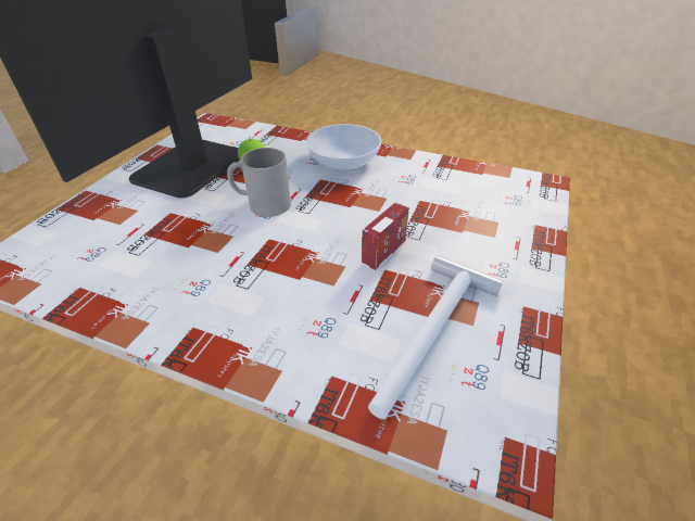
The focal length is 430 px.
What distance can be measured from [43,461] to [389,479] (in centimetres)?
88.3

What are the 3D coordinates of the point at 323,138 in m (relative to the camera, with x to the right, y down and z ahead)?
(-0.057, -0.286, 1.018)

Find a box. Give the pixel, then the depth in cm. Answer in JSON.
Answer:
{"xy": [384, 236], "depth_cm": 69.8}

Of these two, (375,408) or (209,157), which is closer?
(375,408)

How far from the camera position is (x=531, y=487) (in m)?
0.466

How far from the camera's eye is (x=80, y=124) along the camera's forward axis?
720 millimetres

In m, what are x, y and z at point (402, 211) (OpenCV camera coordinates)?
(0.091, -0.082, 0.724)

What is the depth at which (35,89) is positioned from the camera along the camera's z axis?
0.643m

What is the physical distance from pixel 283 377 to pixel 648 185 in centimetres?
219.8

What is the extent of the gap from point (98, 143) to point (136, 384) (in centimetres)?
79.5

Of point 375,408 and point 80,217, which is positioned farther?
point 80,217

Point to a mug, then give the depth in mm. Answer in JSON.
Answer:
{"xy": [264, 181], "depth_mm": 786}

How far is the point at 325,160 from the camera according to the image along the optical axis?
917 mm

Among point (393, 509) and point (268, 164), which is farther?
point (393, 509)

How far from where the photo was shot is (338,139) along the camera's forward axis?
40.63 inches

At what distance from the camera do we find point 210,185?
92.7cm

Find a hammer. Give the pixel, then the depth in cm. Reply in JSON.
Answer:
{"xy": [430, 329], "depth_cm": 59.6}

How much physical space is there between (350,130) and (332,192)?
0.213m

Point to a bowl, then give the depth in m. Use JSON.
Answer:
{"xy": [343, 145], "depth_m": 1.031}

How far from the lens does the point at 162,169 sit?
0.956m

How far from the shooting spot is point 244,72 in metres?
1.056
